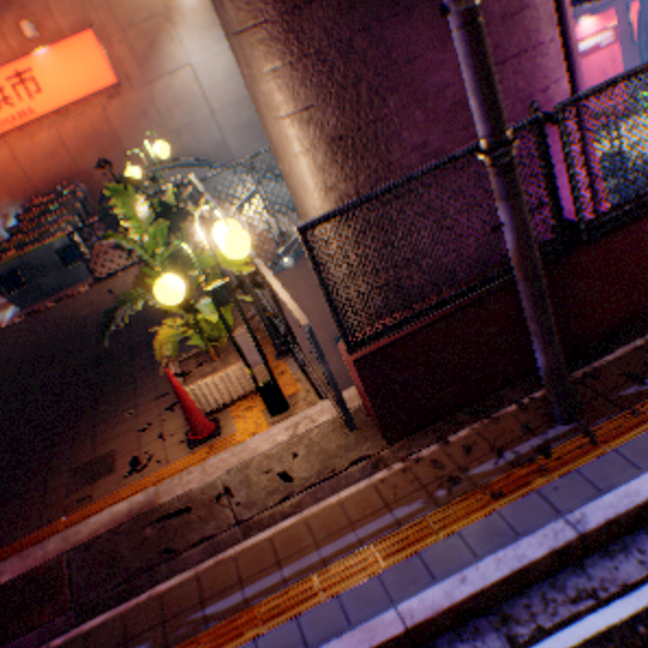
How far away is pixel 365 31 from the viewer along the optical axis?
686 cm

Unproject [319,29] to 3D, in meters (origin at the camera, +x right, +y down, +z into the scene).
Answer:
(-0.03, -2.63, 6.75)

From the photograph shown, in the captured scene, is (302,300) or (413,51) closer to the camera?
(413,51)

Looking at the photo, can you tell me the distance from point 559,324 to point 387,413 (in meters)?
1.82

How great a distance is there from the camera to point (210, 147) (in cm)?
2356

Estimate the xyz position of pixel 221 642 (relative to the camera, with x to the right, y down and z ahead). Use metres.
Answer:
(-0.77, 2.42, 5.05)

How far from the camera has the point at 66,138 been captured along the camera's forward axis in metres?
22.4

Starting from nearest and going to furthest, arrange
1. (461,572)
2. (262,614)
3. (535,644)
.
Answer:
(535,644) → (461,572) → (262,614)

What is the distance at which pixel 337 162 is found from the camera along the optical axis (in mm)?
7163

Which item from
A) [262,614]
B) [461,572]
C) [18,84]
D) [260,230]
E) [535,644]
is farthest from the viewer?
[18,84]

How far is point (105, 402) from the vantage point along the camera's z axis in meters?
9.53

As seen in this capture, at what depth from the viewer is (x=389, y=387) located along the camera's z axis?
6.19m

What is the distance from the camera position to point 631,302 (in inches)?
260

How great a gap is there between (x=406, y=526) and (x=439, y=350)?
1.64 meters

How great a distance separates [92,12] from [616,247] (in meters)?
19.6

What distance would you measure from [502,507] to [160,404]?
4981 mm

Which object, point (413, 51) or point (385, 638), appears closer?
point (385, 638)

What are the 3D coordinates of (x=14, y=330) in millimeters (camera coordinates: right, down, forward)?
(-6359, 225, 14710)

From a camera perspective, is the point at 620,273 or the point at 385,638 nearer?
the point at 385,638

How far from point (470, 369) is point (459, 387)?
0.62 feet

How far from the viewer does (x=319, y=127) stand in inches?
276

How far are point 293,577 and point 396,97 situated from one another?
4645 millimetres

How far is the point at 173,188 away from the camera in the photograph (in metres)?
15.0
